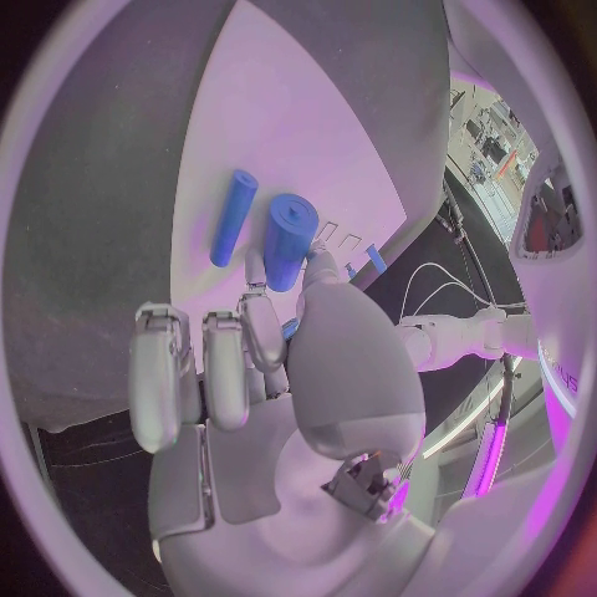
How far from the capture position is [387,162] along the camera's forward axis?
0.133m

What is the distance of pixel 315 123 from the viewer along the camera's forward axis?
76 millimetres

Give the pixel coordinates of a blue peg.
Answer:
[289, 240]

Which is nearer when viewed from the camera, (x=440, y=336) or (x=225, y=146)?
(x=225, y=146)

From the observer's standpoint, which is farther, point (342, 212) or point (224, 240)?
point (342, 212)

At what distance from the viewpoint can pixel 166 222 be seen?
7.5 cm

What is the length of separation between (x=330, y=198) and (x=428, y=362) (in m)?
0.388

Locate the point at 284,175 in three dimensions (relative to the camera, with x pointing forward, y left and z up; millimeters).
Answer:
(95, 5, 61)

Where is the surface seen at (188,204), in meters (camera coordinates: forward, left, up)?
(0.074, 0.055, 0.040)

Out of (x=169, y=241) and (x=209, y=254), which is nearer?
(x=169, y=241)

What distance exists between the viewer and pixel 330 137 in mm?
87

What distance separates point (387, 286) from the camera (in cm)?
70.1

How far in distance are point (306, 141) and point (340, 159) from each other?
3.6 centimetres

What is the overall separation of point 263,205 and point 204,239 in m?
0.042

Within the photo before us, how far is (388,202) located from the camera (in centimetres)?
19.5

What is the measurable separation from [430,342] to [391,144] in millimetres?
360

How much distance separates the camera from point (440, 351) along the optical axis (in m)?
0.294

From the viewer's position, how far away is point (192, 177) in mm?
65
